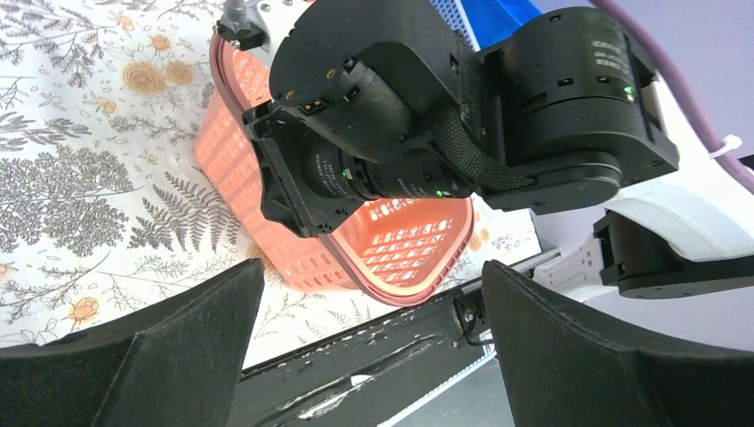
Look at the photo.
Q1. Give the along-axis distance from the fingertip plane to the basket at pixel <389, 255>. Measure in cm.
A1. 18.5 centimetres

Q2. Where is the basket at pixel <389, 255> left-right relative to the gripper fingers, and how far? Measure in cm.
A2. right 1.4 centimetres

